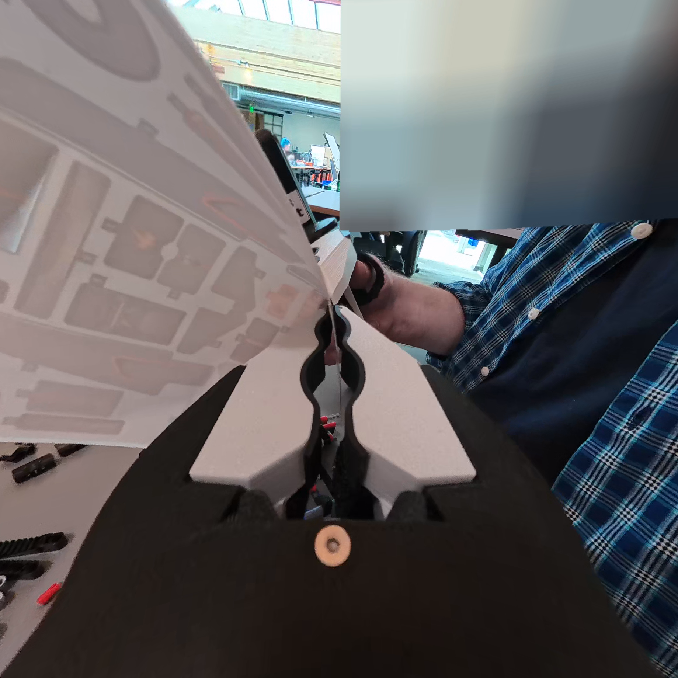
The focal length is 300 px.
Straight-line distance, the surface at [666, 231] to the blue plaid shirt at [644, 436]: 5 in.
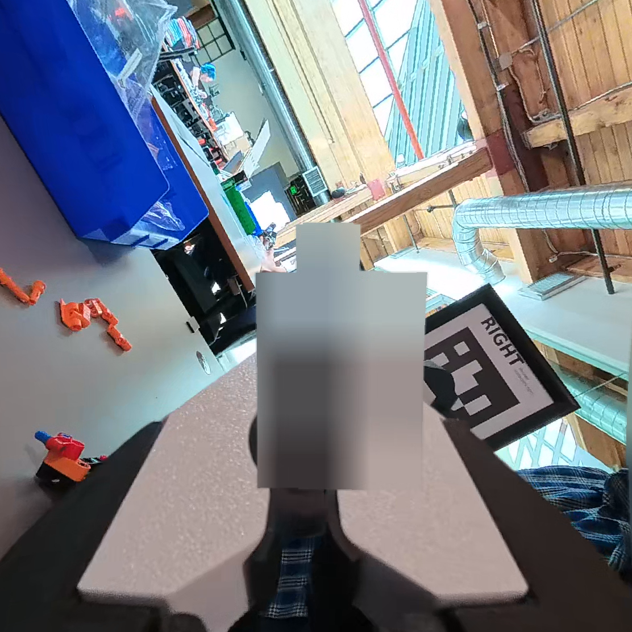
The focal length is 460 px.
Straight-line distance, the surface at [485, 262] to the small orange subassembly at [61, 458]: 202 in.
